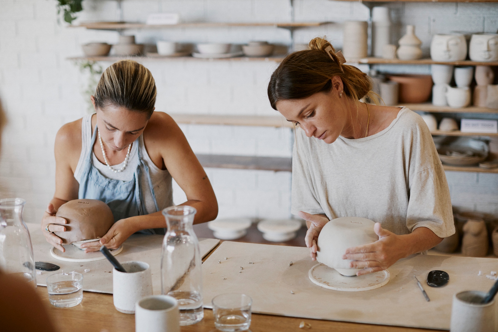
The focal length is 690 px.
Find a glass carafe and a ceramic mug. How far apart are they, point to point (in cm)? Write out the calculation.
Glass carafe: at (182, 264), depth ≈ 143.9 cm
Ceramic mug: at (131, 285), depth ≈ 148.0 cm
Offset across the image ≈ 12.5 cm
Depth offset = 148.0 - 143.9 = 4.1 cm
Straight-line distance = √(offset across the image² + depth offset²) = √(12.5² + 4.1²) = 13.2 cm
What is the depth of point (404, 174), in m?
1.819
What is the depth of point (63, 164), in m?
2.066
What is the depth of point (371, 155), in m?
1.859
